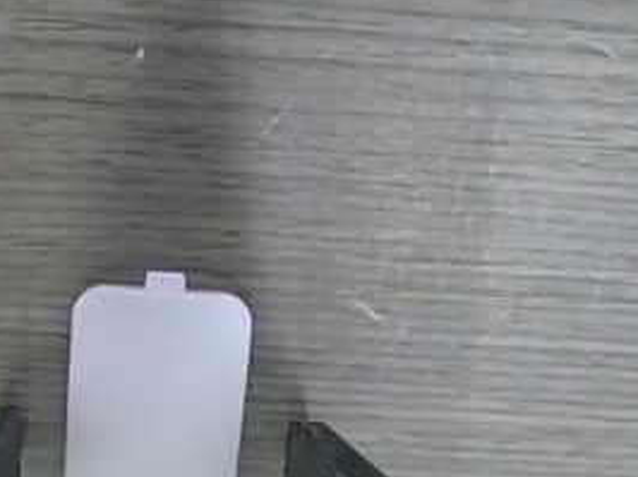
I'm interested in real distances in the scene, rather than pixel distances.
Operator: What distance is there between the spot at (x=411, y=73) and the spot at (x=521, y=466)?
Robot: 7 centimeters
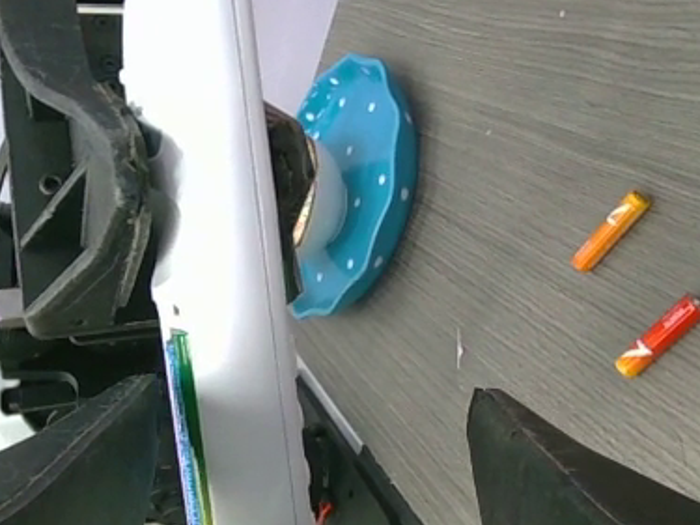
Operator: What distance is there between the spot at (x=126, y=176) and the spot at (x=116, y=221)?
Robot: 1 centimeter
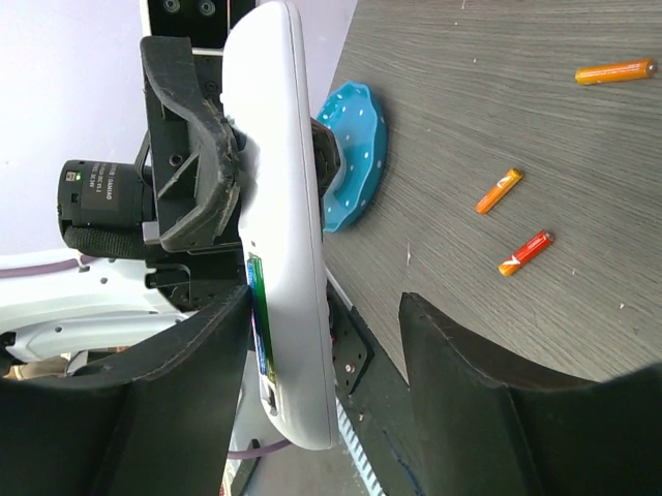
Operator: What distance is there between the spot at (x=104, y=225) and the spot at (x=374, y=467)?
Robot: 34 centimeters
